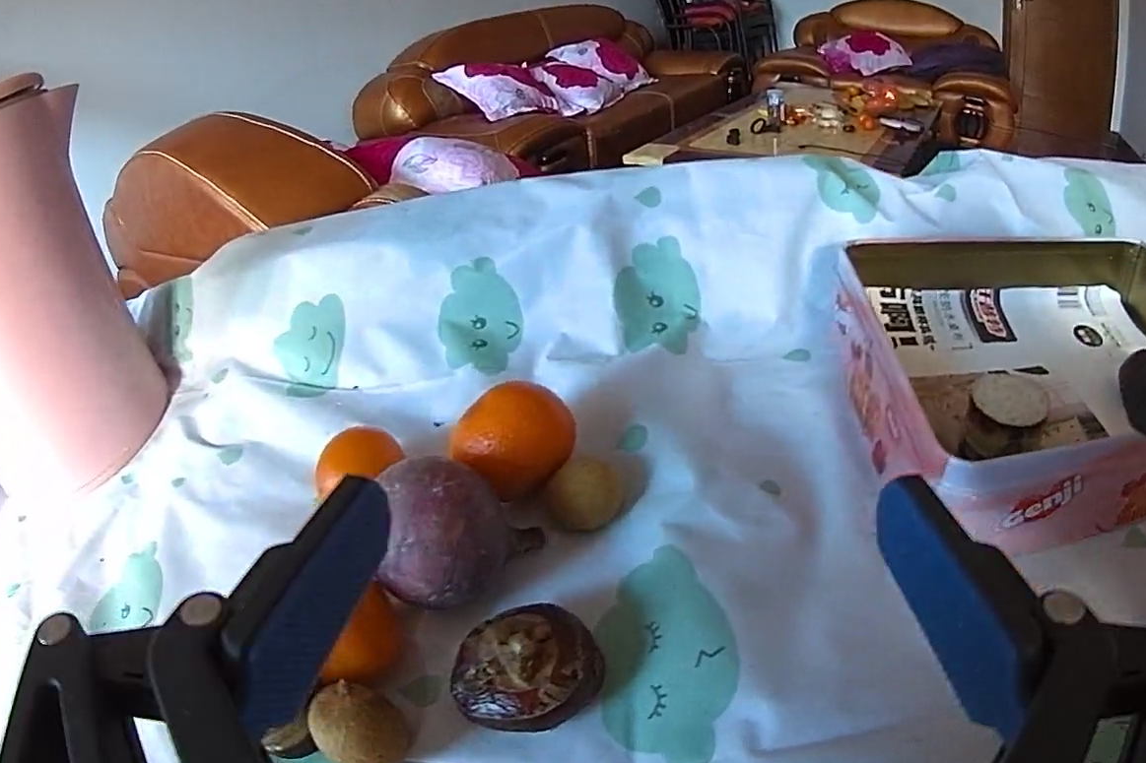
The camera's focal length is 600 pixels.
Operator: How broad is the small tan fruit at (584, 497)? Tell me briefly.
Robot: The width across the small tan fruit at (584, 497) works out to 2.6 cm.
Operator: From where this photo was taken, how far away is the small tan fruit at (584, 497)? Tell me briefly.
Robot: The range from the camera to the small tan fruit at (584, 497) is 19.3 cm.
